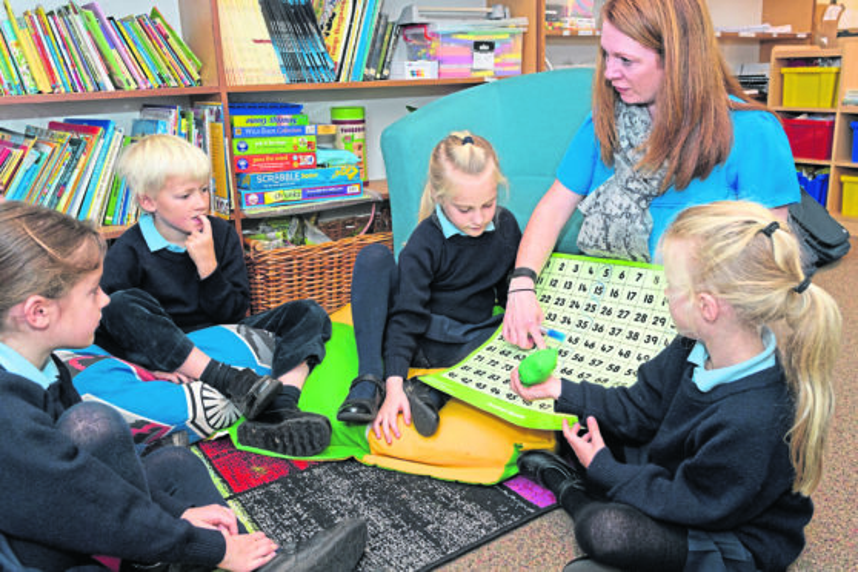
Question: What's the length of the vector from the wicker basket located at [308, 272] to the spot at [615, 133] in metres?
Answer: 1.01 metres.

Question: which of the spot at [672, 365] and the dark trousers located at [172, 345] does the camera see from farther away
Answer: The dark trousers located at [172, 345].

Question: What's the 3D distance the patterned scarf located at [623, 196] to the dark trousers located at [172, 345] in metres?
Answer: 1.00 metres.

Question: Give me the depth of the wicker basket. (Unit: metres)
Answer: 3.06 metres.

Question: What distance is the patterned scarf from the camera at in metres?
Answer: 2.37 metres.

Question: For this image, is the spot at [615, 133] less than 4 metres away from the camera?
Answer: Yes.

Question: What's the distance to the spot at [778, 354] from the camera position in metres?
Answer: 1.94 metres.

